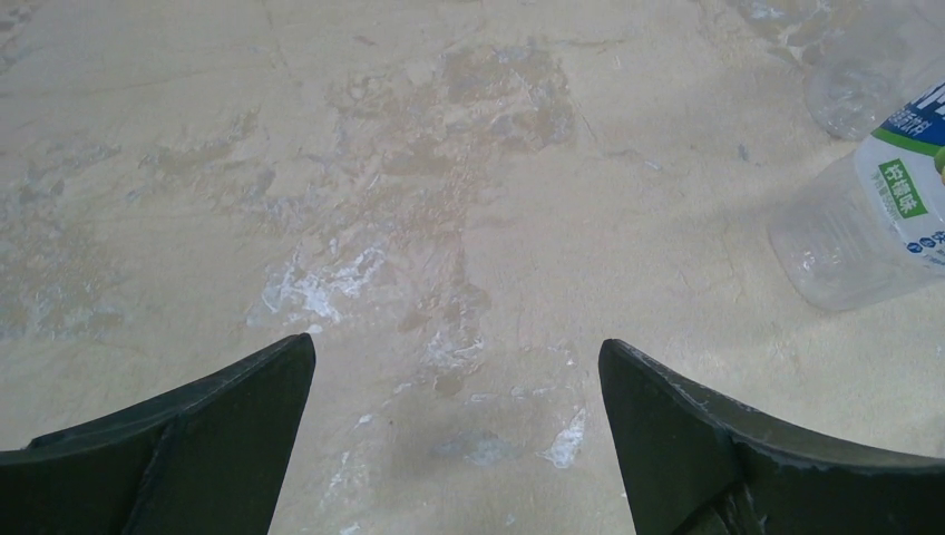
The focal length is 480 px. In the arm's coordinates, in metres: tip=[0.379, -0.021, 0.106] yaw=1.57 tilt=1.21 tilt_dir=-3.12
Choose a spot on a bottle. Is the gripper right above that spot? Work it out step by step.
Bottle: pixel (880, 66)
Spot straight below the gripper: (472, 388)
Error right in the picture ≈ 0.248 m
Error up in the picture ≈ 0.193 m
Picture right, in the arm's axes = (cos(yaw), sin(yaw)) = (cos(1.57), sin(1.57)) = (0.001, 1.000)
Picture up, in the arm's axes = (-sin(yaw), cos(yaw)) = (-1.000, 0.001)
Move = error right · picture right + error up · picture up = 0.248 · (0.001, 1.000) + 0.193 · (-1.000, 0.001) = (-0.193, 0.248) m
Goal = tip + move = (0.379, -0.021) + (-0.193, 0.248) = (0.186, 0.227) m
Length of the move = √((-0.193)² + 0.248²) = 0.314 m
Lined up (within 0.02 m)? 0.314 ≥ 0.02, so no
